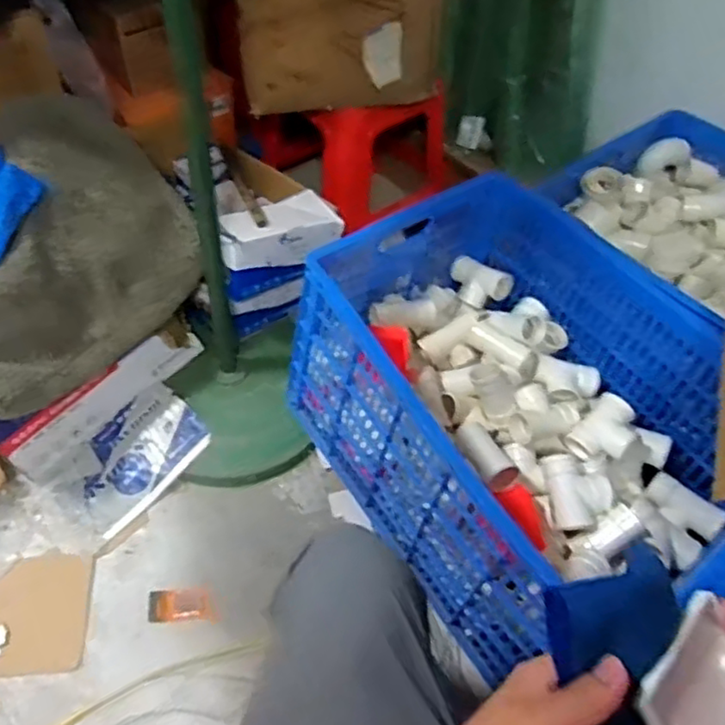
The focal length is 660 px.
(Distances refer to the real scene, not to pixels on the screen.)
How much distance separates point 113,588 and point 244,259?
0.621m

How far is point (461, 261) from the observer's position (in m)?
1.331

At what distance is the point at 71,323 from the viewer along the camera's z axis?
1070 mm

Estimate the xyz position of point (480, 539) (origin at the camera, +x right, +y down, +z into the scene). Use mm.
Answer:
(149, 225, 931)

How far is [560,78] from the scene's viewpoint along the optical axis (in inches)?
54.80

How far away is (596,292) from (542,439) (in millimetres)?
269

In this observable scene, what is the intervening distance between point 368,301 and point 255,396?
329mm

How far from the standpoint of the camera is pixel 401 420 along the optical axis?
98.7cm

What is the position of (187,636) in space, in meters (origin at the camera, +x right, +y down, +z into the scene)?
(-0.294, 0.446, 1.128)

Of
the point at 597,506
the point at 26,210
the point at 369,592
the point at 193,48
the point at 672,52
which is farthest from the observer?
the point at 672,52

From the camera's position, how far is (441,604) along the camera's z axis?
1.137 metres

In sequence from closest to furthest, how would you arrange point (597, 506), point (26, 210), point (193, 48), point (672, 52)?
1. point (193, 48)
2. point (26, 210)
3. point (597, 506)
4. point (672, 52)

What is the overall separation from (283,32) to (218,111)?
38.9cm

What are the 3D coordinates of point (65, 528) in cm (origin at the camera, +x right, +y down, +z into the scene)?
(-54.1, 29.8, 119.1)

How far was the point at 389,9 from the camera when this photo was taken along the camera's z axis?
1066 mm

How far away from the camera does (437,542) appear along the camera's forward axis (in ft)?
3.476

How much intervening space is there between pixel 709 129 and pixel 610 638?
132.7 centimetres

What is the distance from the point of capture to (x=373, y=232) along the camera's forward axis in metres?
1.150

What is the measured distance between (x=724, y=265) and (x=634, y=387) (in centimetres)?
26.6

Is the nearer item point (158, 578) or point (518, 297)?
point (158, 578)

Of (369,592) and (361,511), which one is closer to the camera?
(369,592)

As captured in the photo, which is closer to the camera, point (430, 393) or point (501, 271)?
point (430, 393)

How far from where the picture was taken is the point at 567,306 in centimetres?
125.9
